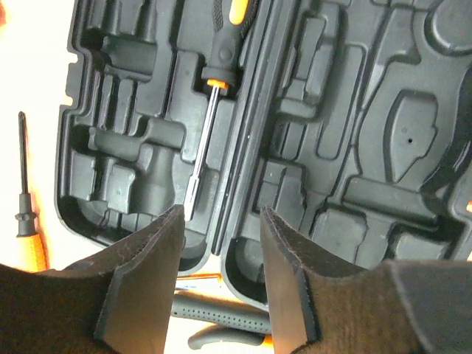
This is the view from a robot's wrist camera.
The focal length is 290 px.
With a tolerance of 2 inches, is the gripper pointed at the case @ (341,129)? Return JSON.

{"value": false}

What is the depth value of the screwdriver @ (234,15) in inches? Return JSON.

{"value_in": 7.3}

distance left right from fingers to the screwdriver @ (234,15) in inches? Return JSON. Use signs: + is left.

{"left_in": -0.3}

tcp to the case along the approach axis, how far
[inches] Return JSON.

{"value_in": 2.8}

